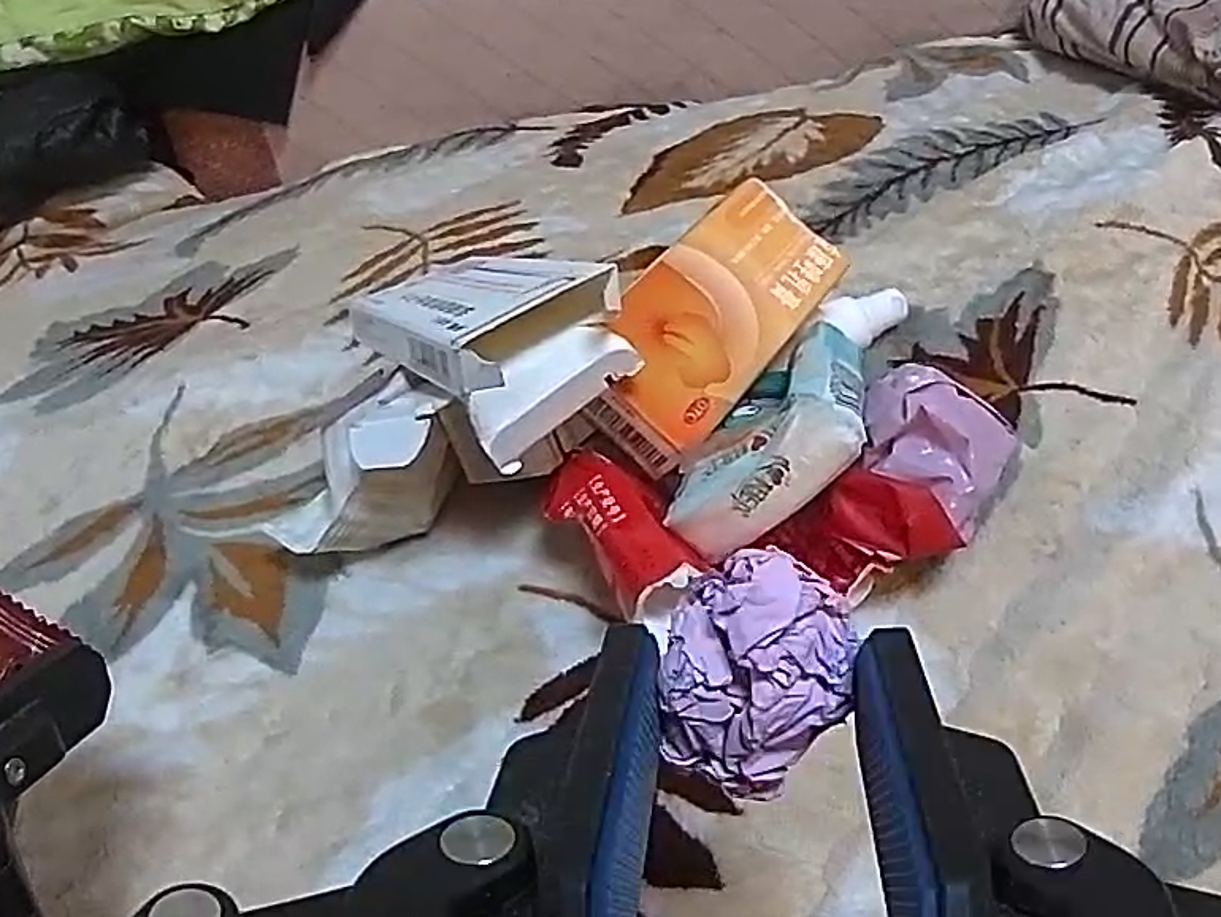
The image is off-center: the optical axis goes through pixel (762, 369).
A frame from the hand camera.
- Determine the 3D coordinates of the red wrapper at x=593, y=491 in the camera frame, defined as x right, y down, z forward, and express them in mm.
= (-42, 24, 257)
